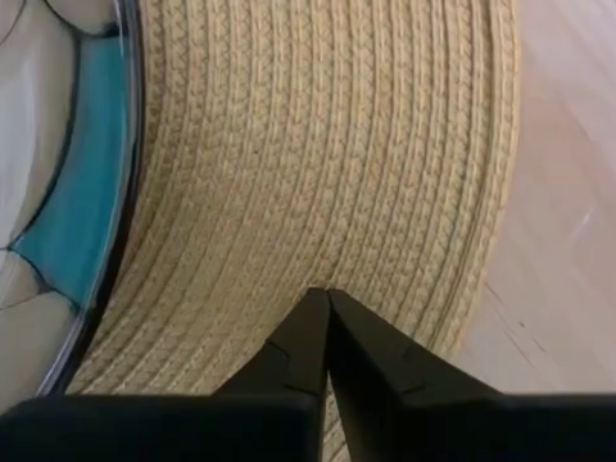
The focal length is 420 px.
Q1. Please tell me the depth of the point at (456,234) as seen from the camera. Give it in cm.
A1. 10.3

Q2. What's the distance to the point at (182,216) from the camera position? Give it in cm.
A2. 9.6

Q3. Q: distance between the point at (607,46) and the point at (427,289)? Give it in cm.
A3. 7.2

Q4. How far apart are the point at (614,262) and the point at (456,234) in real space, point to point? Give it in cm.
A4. 4.0

